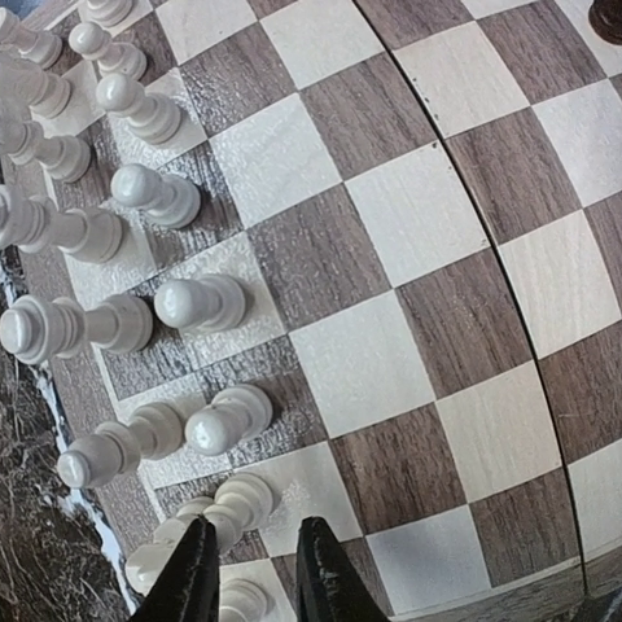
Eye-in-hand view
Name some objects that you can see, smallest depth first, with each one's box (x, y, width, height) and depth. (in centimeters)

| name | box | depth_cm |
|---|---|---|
| white chess piece | [154, 275, 92, 58] | 10.3 |
| white chess piece | [185, 385, 87, 71] | 10.6 |
| white chess piece | [69, 22, 79, 58] | 10.9 |
| white chess piece | [203, 473, 72, 82] | 11.0 |
| white chess piece | [111, 163, 90, 65] | 11.4 |
| white chess piece | [219, 578, 51, 44] | 11.5 |
| white chess piece | [56, 403, 127, 86] | 11.8 |
| white chess piece | [96, 74, 87, 71] | 11.9 |

